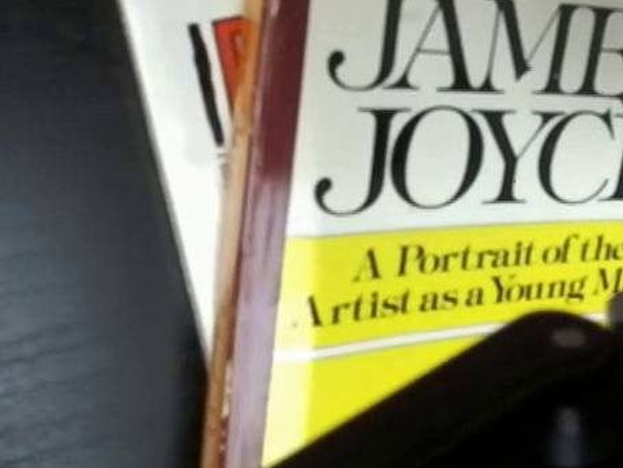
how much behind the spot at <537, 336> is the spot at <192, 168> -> 7.4 centimetres
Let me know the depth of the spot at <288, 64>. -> 16.9 centimetres
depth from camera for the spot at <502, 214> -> 19.7 centimetres
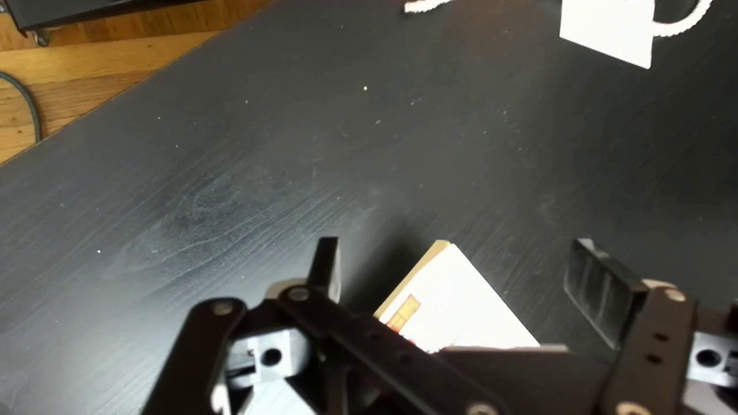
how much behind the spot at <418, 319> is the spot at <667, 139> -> 17.1 centimetres
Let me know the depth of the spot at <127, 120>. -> 26.4 centimetres
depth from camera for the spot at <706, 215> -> 49.5 centimetres
